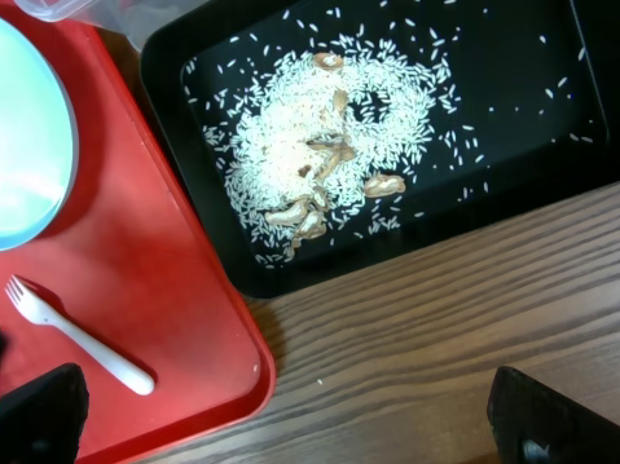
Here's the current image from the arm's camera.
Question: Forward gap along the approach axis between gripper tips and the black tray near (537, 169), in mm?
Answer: 194mm forward.

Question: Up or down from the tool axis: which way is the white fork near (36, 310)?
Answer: It's down in the gripper's frame.

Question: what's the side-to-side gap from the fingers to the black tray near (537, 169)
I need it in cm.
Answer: Roughly 16.2cm right for the black tray near (537, 169).

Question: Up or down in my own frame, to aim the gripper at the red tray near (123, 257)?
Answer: It's down in the gripper's frame.

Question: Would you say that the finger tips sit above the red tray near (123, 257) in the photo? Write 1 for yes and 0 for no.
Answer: 0.

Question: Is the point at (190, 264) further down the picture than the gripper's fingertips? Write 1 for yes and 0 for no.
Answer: 0.

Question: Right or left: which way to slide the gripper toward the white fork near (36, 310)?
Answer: left

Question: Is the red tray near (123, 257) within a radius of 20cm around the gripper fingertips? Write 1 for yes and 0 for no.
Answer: 0

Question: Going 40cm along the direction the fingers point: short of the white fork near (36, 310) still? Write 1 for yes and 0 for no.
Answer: 0

